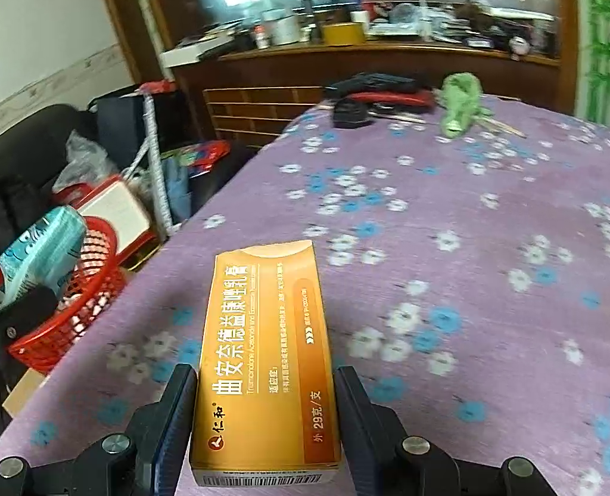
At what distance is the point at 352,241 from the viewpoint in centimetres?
35.2

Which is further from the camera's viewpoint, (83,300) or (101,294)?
(101,294)

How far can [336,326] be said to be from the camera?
276 millimetres

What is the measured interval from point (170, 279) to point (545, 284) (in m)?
0.356

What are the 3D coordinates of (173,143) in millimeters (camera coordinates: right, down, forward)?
(-462, -383, 1215)

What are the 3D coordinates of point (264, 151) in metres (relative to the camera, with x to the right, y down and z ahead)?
(-0.059, -0.145, 0.535)

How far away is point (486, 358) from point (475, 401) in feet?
0.120

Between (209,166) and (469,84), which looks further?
(209,166)

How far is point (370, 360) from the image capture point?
0.248 metres

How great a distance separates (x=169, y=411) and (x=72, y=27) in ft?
5.770

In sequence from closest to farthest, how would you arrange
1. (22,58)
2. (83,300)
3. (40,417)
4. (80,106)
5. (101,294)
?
(40,417) < (83,300) < (101,294) < (22,58) < (80,106)

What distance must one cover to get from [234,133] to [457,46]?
2.581 feet

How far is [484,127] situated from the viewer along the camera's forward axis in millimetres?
531

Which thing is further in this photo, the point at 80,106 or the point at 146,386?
the point at 80,106

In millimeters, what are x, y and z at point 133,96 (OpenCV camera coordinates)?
(-537, -504, 1022)

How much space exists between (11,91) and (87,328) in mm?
1359

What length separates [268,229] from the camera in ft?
1.266

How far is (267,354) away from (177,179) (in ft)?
3.275

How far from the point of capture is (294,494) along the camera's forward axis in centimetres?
18.0

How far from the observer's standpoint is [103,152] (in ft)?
3.304

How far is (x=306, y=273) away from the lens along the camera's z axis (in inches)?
6.14

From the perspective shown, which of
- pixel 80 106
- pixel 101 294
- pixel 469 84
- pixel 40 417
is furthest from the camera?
pixel 80 106

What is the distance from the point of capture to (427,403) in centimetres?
21.5
